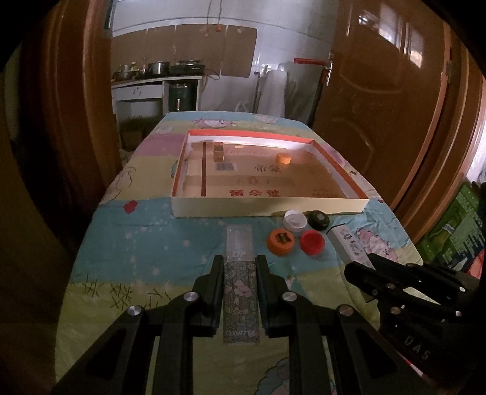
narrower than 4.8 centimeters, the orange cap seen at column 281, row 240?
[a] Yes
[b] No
[a]
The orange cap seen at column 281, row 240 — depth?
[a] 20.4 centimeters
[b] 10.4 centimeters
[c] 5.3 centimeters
[a]
